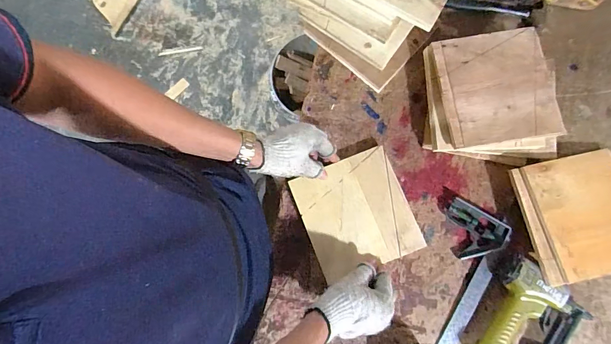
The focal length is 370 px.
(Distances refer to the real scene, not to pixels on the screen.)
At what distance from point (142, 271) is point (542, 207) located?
53.6 cm

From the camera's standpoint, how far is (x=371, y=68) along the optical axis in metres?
0.613

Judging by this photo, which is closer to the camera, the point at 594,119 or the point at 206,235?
the point at 206,235

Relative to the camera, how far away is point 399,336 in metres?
0.555

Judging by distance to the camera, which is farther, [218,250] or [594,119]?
[594,119]

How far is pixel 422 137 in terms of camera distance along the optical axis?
1.970 feet

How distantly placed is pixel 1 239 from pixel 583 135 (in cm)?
72.7

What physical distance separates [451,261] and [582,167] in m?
0.244

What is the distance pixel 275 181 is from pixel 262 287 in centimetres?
29.3

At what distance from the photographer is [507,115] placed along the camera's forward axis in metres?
0.544

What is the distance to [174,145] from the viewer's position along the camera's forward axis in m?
0.457

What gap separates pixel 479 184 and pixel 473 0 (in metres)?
0.314

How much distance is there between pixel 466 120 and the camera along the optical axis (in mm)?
544

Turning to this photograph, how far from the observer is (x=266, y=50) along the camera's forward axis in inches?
56.10

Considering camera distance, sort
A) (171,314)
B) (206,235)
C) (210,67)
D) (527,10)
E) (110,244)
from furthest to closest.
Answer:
1. (210,67)
2. (527,10)
3. (206,235)
4. (171,314)
5. (110,244)

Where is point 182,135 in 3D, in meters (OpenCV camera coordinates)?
(-0.152, -0.045, 0.454)

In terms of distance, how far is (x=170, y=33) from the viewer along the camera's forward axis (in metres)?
1.446

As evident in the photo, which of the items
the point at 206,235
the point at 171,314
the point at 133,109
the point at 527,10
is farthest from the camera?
the point at 527,10

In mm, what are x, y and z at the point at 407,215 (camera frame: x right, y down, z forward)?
(158, 68, 568)

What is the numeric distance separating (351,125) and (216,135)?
243mm

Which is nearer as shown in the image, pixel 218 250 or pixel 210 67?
pixel 218 250

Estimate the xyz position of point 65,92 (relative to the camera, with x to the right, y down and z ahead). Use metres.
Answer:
(-0.242, -0.080, 0.368)

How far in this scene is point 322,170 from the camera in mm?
561
